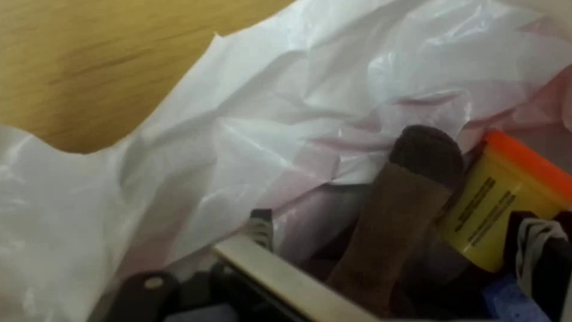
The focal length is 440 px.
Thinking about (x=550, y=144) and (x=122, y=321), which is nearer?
(x=122, y=321)

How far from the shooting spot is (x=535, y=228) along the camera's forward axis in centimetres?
14.0

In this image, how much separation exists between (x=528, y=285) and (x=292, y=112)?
0.106 m

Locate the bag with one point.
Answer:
(306, 87)

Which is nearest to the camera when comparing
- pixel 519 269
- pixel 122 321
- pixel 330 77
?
pixel 122 321

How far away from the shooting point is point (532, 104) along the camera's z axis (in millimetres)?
188

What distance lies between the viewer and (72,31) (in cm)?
18.6

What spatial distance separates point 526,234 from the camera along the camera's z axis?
14.4cm

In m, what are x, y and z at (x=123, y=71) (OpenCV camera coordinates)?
(-0.070, -0.039, 0.192)

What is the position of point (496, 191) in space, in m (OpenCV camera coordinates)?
(0.084, 0.012, 0.171)

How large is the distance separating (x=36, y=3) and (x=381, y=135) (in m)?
0.150

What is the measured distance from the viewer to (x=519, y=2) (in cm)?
17.6

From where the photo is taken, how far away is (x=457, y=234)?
180 millimetres

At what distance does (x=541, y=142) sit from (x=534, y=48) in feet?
0.141

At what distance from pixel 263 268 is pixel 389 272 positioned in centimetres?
8.0

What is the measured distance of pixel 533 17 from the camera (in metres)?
0.176

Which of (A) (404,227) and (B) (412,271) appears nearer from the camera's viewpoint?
(A) (404,227)

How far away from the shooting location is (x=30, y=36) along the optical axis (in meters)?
0.185
